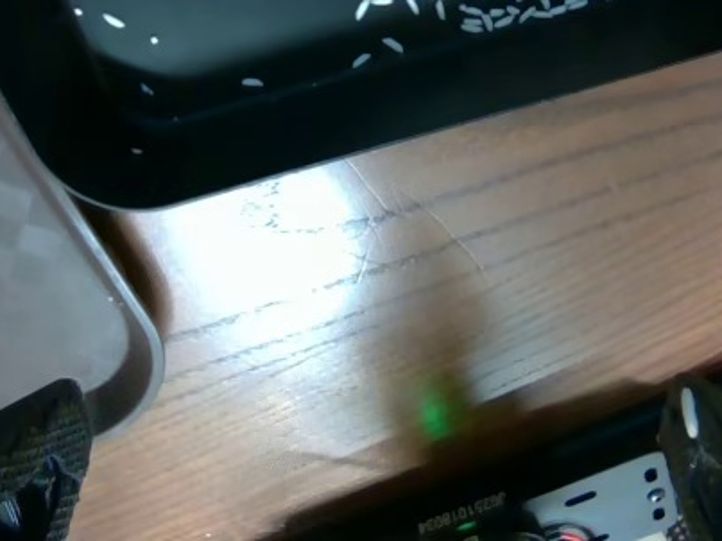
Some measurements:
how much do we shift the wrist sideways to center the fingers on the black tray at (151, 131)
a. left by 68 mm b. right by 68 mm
a
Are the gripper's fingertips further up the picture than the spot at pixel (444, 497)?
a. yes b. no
a
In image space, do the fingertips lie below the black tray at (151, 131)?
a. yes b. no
a
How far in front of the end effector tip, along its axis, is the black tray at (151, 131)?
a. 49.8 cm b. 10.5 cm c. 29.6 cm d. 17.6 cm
b
